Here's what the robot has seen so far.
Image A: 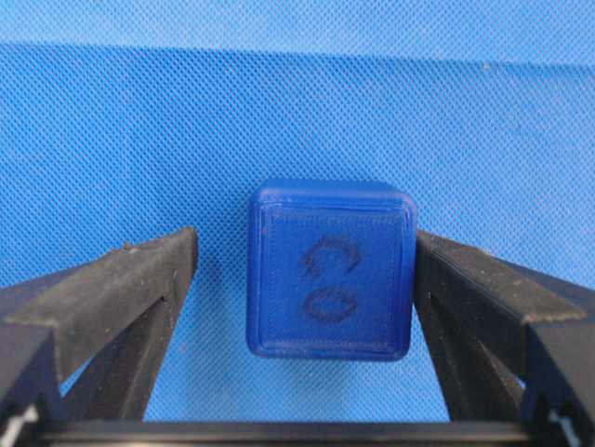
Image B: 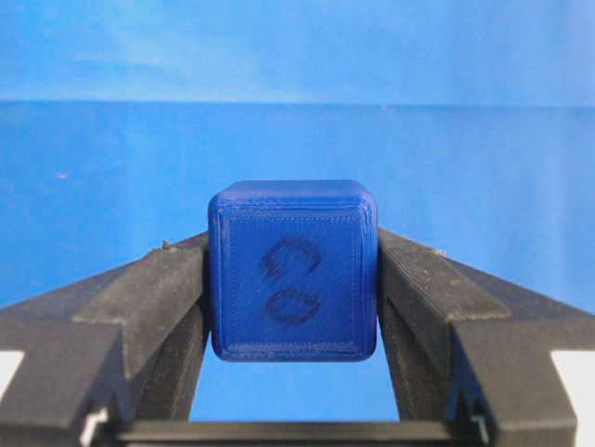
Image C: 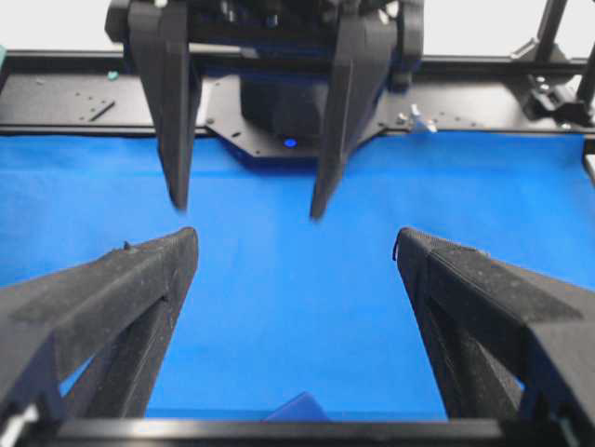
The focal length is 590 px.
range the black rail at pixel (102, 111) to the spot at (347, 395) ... 0.451 metres
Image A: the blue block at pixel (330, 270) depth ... 0.143 metres
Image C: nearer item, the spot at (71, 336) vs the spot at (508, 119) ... the spot at (71, 336)
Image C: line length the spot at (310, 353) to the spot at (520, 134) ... 0.342 metres
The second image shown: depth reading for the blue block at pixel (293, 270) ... 0.131 metres
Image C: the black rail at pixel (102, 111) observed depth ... 0.698 metres
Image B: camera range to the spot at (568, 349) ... 0.086 metres
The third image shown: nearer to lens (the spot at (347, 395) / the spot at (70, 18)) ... the spot at (347, 395)
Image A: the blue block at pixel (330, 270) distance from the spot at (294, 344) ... 0.020 metres
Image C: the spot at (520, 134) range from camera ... 0.626 metres
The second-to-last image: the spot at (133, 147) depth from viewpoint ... 0.307 metres
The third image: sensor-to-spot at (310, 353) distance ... 0.463 metres
